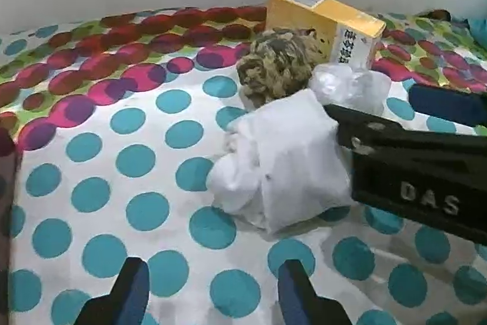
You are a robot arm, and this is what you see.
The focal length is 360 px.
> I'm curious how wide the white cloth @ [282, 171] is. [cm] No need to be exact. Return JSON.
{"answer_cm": 6}
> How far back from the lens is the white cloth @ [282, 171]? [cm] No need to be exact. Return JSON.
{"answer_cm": 16}
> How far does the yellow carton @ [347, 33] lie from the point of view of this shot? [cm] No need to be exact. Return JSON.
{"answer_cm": 23}
